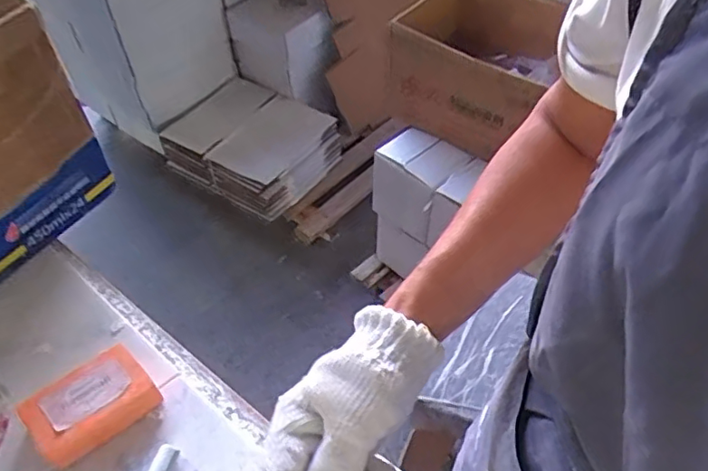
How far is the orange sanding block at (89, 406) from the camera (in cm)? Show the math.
Edge pixels: (33, 443), (147, 372)
Real span ≈ 11.2 cm
Span in the image = √((147 - 33)² + (443 - 372)²) = 134 px
Focal length ≈ 580 px
Depth = focal length · real span / span in the image = 580 · 11.2 / 134 = 48.5 cm
